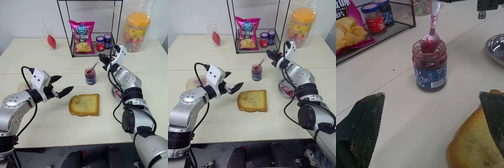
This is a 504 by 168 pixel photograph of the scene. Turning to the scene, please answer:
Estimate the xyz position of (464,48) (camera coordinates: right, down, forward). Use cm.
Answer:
(11.2, -9.0, 34.9)

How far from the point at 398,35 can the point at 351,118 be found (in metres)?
0.420

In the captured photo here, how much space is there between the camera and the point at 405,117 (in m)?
0.220

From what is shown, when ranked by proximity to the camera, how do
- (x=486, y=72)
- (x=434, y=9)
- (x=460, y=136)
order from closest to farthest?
(x=460, y=136) < (x=434, y=9) < (x=486, y=72)

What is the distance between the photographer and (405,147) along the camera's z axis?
0.608ft

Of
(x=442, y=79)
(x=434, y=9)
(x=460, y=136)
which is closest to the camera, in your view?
(x=460, y=136)

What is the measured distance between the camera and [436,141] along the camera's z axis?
0.187 m

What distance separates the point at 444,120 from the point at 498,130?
13.5cm

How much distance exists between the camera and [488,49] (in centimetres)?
29.2

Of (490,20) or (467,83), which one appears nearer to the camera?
(467,83)

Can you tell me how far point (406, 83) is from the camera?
27.8 cm

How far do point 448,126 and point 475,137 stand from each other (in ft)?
0.146

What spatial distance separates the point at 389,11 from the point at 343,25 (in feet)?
0.619

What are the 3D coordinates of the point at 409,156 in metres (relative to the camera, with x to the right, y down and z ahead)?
(-0.014, 0.093, 0.177)

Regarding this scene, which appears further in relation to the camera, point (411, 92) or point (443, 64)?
point (411, 92)

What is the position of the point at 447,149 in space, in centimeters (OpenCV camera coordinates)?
(3.3, 7.8, 16.5)

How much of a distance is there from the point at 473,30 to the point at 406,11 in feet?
0.825

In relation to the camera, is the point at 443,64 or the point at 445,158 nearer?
the point at 445,158

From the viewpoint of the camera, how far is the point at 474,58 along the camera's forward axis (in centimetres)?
31.3

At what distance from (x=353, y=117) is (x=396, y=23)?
521 mm

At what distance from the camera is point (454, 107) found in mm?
224

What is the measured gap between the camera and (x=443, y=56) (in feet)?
0.702

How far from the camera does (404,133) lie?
0.658ft
